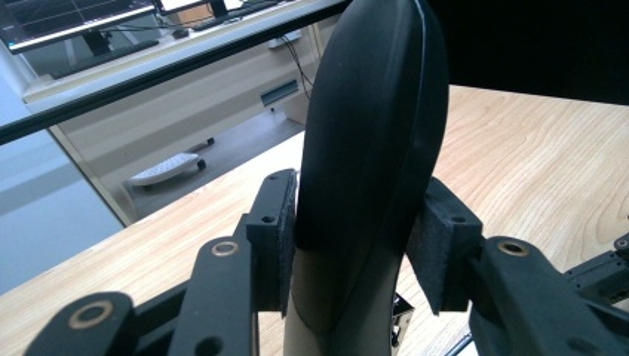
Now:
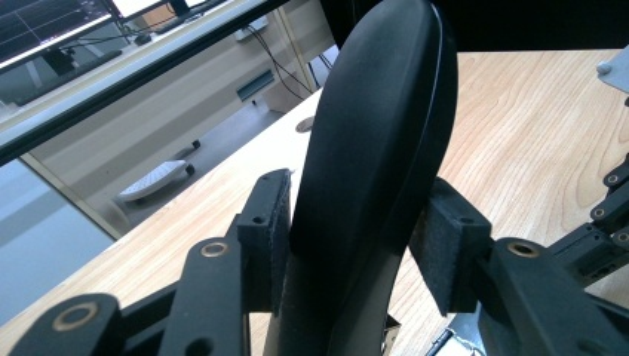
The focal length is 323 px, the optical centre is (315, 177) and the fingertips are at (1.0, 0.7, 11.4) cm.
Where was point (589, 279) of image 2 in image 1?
[607, 300]
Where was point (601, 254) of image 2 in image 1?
[622, 278]
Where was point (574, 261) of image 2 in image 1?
[595, 283]
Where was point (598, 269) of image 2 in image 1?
[617, 291]
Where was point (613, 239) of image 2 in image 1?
out of view
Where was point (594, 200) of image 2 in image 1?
[613, 238]
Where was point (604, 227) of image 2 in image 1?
[625, 256]
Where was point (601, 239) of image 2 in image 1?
[623, 266]
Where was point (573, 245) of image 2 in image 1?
[594, 269]
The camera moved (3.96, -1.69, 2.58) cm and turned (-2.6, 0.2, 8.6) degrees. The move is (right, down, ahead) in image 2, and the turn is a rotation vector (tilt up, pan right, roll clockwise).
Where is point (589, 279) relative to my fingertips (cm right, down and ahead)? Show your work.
Match in image 1: (607, 300)
Lens distortion: small
Corrected for the turn = (607, 300) rotated by (2.6, -0.2, -8.6) degrees = (615, 239)
Shift in y = 239 − 279 = -40 px
Pixels from centre = 239 − 177 = 62 px
Depth = (focal length × move down − pixels from centre × move ahead) ÷ shift = (323 × (-1.69) − 62 × 2.58) ÷ (-40) = (-545.87 − 159.96) ÷ (-40) = -705.83 ÷ (-40) = 17.6 cm
Right of the camera ≈ 15.1 cm
Down from the camera ≈ 5.6 cm
Offset = (right, down, depth) − fingertips = (15.1, 5.6, 17.6) − (1.0, 0.7, 11.4) = (14.1, 4.9, 6.2) cm
Between the fingers? no
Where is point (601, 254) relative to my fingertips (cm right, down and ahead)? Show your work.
Match in image 1: (622, 278)
Lens distortion: small
Corrected for the turn = (622, 278) rotated by (2.6, -0.2, -8.6) degrees = (627, 216)
Shift in y = 216 − 254 = -38 px
Pixels from centre = 216 − 177 = 39 px
Depth = (focal length × move down − pixels from centre × move ahead) ÷ shift = (323 × (-1.69) − 39 × 2.58) ÷ (-38) = (-545.87 − 100.62) ÷ (-38) = -646.49 ÷ (-38) = 17.0 cm
Right of the camera ≈ 15.2 cm
Down from the camera ≈ 4.1 cm
Offset = (right, down, depth) − fingertips = (15.2, 4.1, 17.0) − (1.0, 0.7, 11.4) = (14.2, 3.4, 5.6) cm
Between the fingers? no
